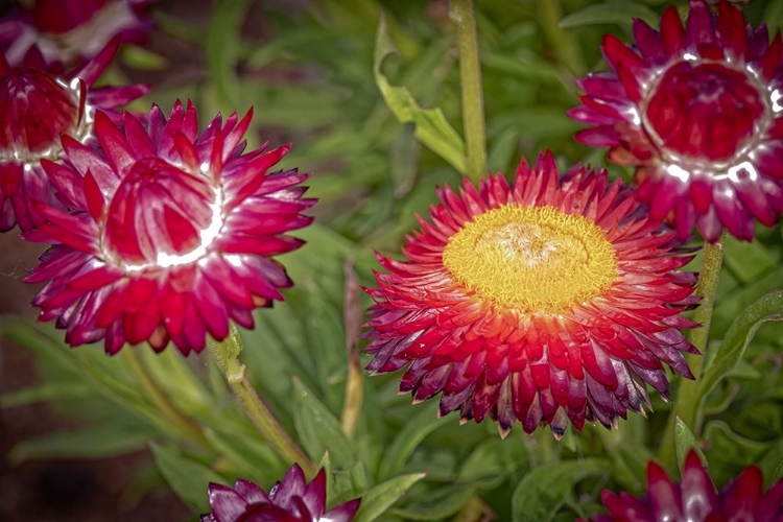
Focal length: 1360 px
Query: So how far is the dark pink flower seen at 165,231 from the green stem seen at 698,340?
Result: 8.8 centimetres
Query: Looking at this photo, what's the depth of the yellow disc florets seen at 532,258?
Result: 20.4 centimetres
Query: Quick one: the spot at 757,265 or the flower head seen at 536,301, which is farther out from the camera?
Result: The spot at 757,265
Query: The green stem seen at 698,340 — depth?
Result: 22.1 centimetres
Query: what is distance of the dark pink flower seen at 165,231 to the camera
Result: 19.5 centimetres
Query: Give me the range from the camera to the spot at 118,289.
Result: 19.4 centimetres
